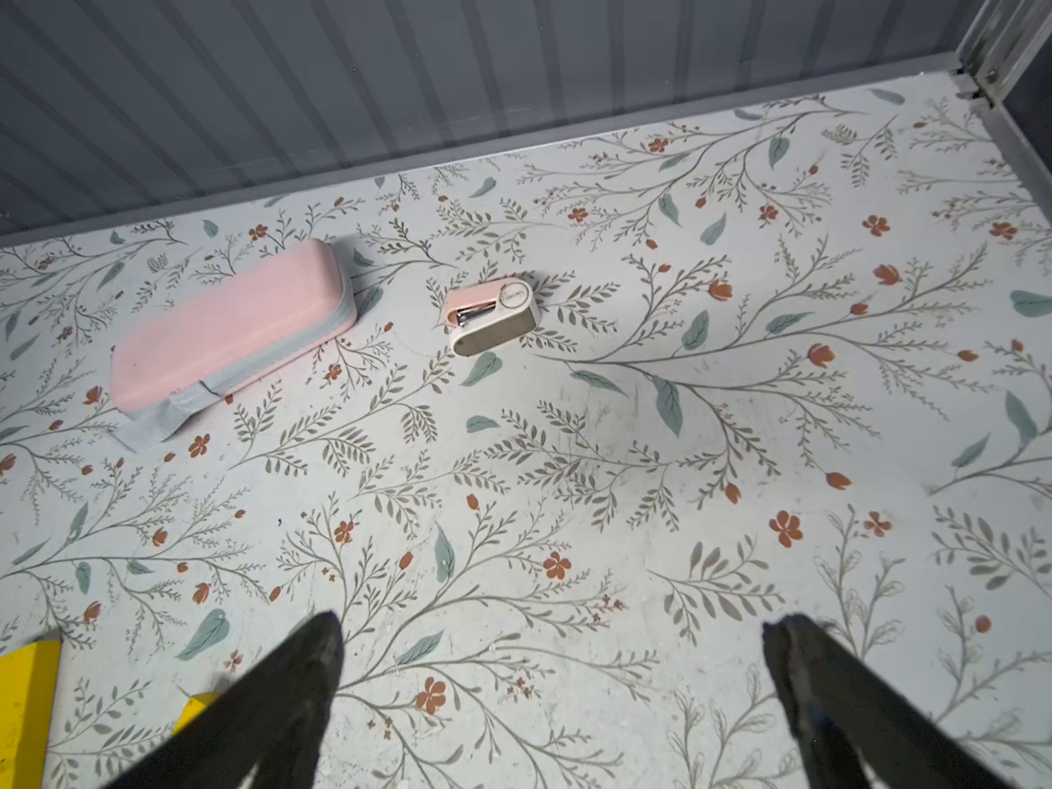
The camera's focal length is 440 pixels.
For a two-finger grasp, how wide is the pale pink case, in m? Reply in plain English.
Around 0.072 meters across.

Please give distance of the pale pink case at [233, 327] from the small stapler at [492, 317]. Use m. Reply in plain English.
About 0.182 meters.

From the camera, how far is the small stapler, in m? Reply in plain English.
Depth: 0.294 meters.

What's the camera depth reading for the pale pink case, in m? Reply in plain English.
Roughly 0.306 meters from the viewpoint.

